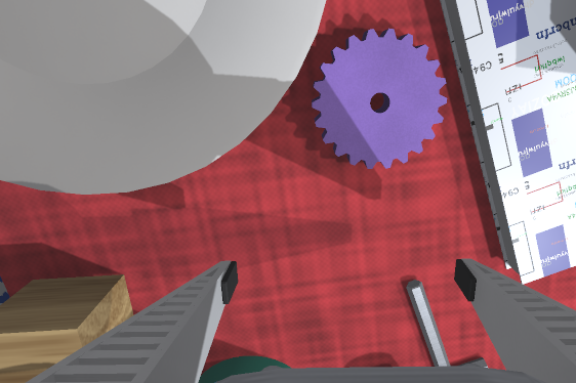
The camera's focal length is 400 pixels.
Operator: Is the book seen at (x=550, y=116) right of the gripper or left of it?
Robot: With respect to the fingers, the book seen at (x=550, y=116) is located on the right.
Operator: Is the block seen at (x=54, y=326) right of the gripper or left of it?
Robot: With respect to the fingers, the block seen at (x=54, y=326) is located on the left.
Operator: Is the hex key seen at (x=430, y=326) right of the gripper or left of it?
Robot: With respect to the fingers, the hex key seen at (x=430, y=326) is located on the right.
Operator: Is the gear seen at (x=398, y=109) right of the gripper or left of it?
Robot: With respect to the fingers, the gear seen at (x=398, y=109) is located on the right.
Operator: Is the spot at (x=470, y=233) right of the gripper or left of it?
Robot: With respect to the fingers, the spot at (x=470, y=233) is located on the right.
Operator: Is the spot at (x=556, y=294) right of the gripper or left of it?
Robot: With respect to the fingers, the spot at (x=556, y=294) is located on the right.
